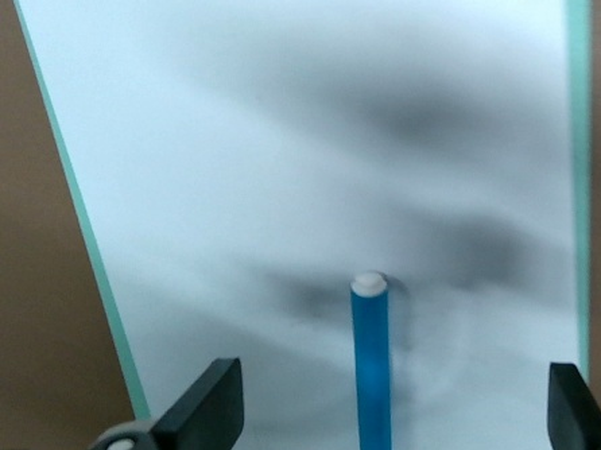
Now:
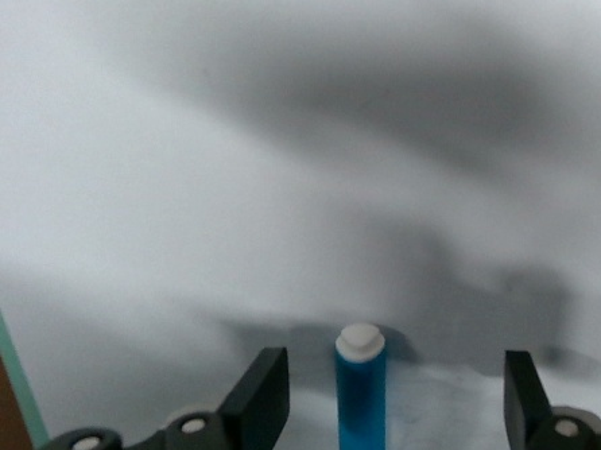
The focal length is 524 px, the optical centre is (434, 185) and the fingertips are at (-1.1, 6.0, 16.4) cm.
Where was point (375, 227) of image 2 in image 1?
[373, 192]
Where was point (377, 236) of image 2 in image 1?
[375, 200]
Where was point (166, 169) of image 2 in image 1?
[224, 161]
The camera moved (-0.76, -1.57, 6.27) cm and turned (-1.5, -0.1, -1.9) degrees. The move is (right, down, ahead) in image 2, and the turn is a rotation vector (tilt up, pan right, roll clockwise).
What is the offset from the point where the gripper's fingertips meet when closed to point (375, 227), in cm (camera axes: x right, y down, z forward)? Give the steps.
Match in image 1: (373, 192)
Lens distortion: small
Without the rotation = (373, 192) rotated by (1.5, 0.1, 1.9) degrees = (374, 176)
Shift in y = 176 - 227 = -51 px
Pixels from centre = 176 - 185 = -9 px
Depth = (focal length · move down - pixels from centre · move ahead) / shift = (524 · (-1.57) - (-9) · 6.27) / (-51) = (-822.68 - (-56.43)) / (-51) = -766.25 / (-51) = 15.0 cm
Right of the camera = (x - centre x) · depth / focal length = (375 - 434) · 15.0 / 524 = -1.7 cm
Down from the camera = (y - centre y) · depth / focal length = (227 - 185) · 15.0 / 524 = 1.2 cm
From the fingertips = (right, down, depth) - fingertips = (-1.7, 1.2, 15.0) - (-1.1, 6.0, 16.4) = (-0.6, -4.8, -1.4) cm
Between the fingers? no
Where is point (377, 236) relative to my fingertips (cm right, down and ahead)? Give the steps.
Match in image 1: (375, 200)
Lens distortion: small
Without the rotation = (375, 200) rotated by (1.5, 0.1, 1.9) degrees = (376, 184)
Shift in y = 184 - 236 = -52 px
Pixels from centre = 184 - 185 = -1 px
Depth = (focal length · move down - pixels from centre · move ahead) / shift = (524 · (-1.57) - (-1) · 6.27) / (-52) = (-822.68 - (-6.27)) / (-52) = -816.41 / (-52) = 15.7 cm
Right of the camera = (x - centre x) · depth / focal length = (377 - 434) · 15.7 / 524 = -1.7 cm
Down from the camera = (y - centre y) · depth / focal length = (236 - 185) · 15.7 / 524 = 1.5 cm
From the fingertips = (right, down, depth) - fingertips = (-1.7, 1.5, 15.7) - (-1.1, 6.0, 16.4) = (-0.6, -4.5, -0.7) cm
Between the fingers? no
